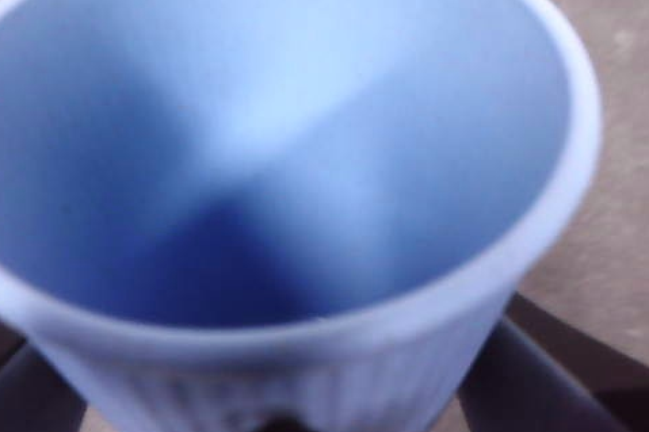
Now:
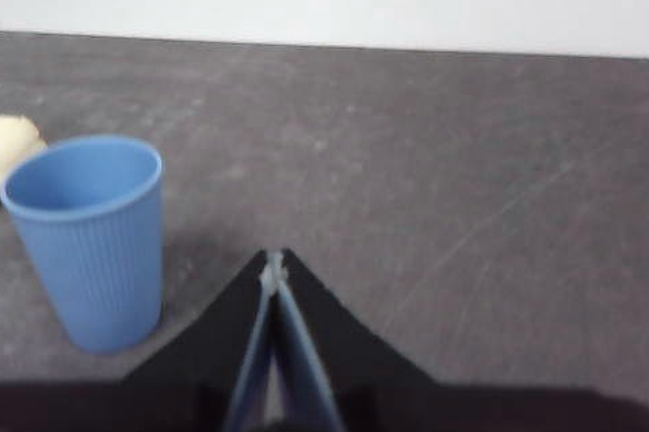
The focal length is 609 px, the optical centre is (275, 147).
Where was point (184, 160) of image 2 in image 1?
hidden
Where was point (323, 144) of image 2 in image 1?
[632, 34]
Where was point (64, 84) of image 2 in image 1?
out of view
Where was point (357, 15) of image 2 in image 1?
out of view
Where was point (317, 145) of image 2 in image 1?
[623, 36]
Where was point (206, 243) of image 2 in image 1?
hidden
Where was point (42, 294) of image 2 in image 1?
hidden
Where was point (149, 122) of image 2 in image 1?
out of view
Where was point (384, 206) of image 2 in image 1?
out of view
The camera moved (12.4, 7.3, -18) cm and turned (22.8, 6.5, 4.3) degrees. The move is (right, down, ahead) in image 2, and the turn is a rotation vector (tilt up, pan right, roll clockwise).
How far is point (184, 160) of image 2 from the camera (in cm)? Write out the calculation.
Match in image 1: hidden, so can't triangulate
Depth by eye ≈ 55.2 cm
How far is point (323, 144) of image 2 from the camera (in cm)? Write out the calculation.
Match in image 1: (632, 34)
Lens distortion: small
With the camera's turn undone = (632, 34) rotated by (-22.8, -6.5, -4.3) degrees = (544, 256)
Disparity in x = 544 - 323 = 221 px
Pixels from centre = 544 - 275 = 269 px
Depth = (focal length · move right - pixels from centre · move ahead) / disparity = (609 · 12.4 - 269 · (-18)) / 221 = (7551.6 - (-4842)) / 221 = 12393.6 / 221 = 56.1 cm
